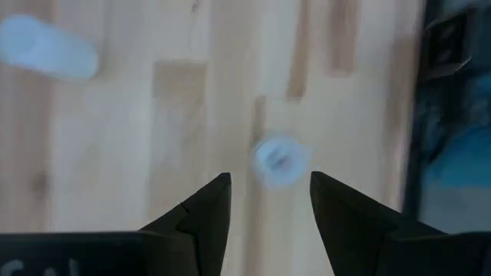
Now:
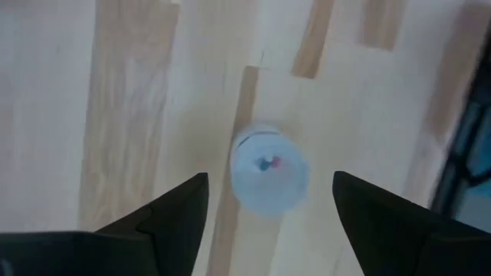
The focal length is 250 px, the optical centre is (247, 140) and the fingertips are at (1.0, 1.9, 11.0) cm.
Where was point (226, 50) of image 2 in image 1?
[241, 88]
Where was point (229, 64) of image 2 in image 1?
[243, 96]
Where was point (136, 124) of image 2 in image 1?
[184, 144]
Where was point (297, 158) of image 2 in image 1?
[299, 159]
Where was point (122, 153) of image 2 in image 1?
[175, 165]
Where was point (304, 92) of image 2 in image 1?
[298, 112]
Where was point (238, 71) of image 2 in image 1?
[250, 101]
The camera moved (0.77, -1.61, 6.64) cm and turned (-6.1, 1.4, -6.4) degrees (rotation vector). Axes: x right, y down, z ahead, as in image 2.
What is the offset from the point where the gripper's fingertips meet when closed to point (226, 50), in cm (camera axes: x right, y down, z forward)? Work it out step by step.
In image 1: (241, 88)
Lens distortion: small
With the camera's turn undone = (241, 88) rotated by (6.1, -1.4, 6.4) degrees = (242, 59)
Shift in x = 242 - 226 = 16 px
Pixels from centre = 242 - 247 = -5 px
Depth = (focal length * move right - pixels from centre * move ahead) / shift = (250 * 0.77 - (-5) * 6.64) / 16 = (192.5 - (-33.2)) / 16 = 225.7 / 16 = 14.1 cm
Right of the camera = (x - centre x) * depth / focal length = (226 - 247) * 14.1 / 250 = -1.2 cm
Down from the camera = (y - centre y) * depth / focal length = (50 - 140) * 14.1 / 250 = -5.1 cm
From the fingertips = (right, down, depth) - fingertips = (-1.2, -5.1, 14.1) - (1.0, 1.9, 11.0) = (-2.2, -7.0, 3.1) cm
If I closed now, would that point be between the fingertips? no
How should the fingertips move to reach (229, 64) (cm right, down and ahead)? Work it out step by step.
In image 1: (243, 96)
Lens distortion: small
With the camera's turn undone = (243, 96) rotated by (6.1, -1.4, 6.4) degrees = (243, 67)
Shift in x = 243 - 229 = 14 px
Pixels from centre = 243 - 247 = -4 px
Depth = (focal length * move right - pixels from centre * move ahead) / shift = (250 * 0.77 - (-4) * 6.64) / 14 = (192.5 - (-26.56)) / 14 = 219.06 / 14 = 15.6 cm
Right of the camera = (x - centre x) * depth / focal length = (229 - 247) * 15.6 / 250 = -1.1 cm
Down from the camera = (y - centre y) * depth / focal length = (64 - 140) * 15.6 / 250 = -4.7 cm
From the fingertips = (right, down, depth) - fingertips = (-1.1, -4.7, 15.6) - (1.0, 1.9, 11.0) = (-2.1, -6.6, 4.6) cm
If I closed now, would that point be between the fingertips? no
